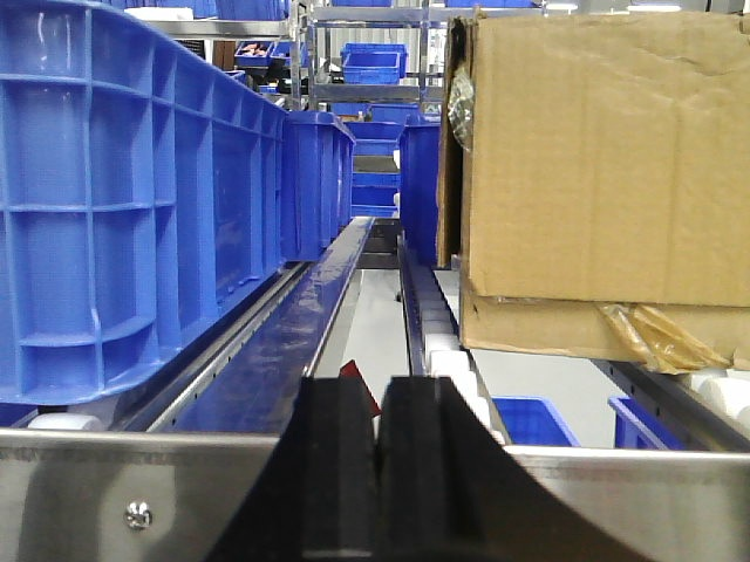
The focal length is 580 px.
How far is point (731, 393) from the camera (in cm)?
30.2
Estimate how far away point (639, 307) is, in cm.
32.5
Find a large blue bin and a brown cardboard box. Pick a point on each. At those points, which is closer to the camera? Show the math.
Large blue bin: pixel (123, 262), depth ≈ 26.3 cm
Brown cardboard box: pixel (602, 190), depth ≈ 31.8 cm
Compare the depths: 26.3 < 31.8
Closer to the camera: large blue bin
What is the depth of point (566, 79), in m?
0.316
